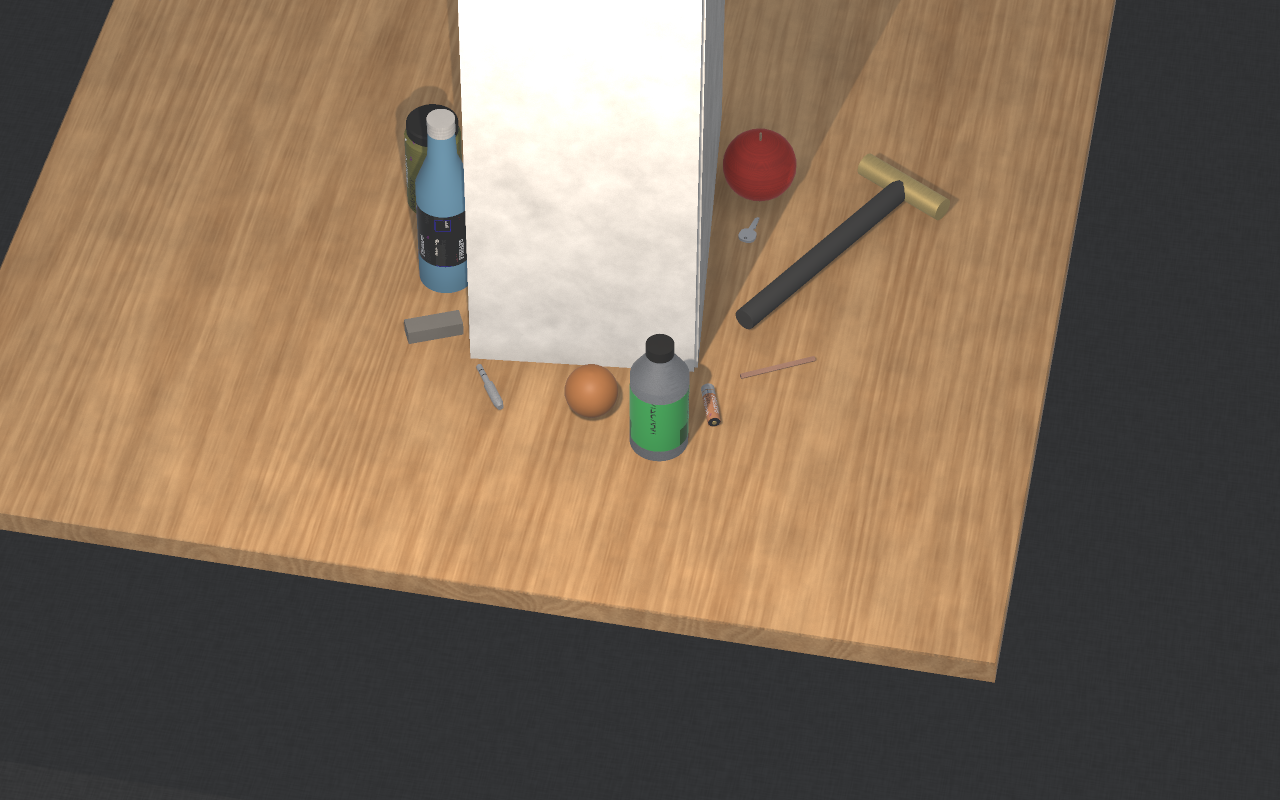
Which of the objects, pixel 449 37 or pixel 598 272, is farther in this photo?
pixel 449 37

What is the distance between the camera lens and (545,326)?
4.413 m

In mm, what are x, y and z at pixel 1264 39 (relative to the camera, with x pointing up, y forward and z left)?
(495, 5728, -858)

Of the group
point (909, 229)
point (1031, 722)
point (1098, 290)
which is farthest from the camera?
point (1098, 290)

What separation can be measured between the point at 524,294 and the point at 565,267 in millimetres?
62

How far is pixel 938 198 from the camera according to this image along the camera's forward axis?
4591mm

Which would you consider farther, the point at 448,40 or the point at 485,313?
the point at 448,40

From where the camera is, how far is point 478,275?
14.321 feet

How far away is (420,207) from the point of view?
444.7cm

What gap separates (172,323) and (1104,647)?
4.033 ft

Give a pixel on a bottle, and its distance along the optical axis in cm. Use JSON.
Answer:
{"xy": [441, 208], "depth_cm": 443.1}

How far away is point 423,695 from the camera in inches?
194.13

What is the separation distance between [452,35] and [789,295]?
0.572 metres

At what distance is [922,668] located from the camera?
4.199 meters

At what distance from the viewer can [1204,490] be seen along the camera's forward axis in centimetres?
516.0

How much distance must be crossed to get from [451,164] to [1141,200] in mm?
1400

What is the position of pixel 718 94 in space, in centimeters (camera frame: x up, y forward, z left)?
(33.5, 457.3, -8.6)

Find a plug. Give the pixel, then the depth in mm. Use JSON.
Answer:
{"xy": [490, 388], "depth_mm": 4414}

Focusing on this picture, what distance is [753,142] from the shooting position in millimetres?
4581
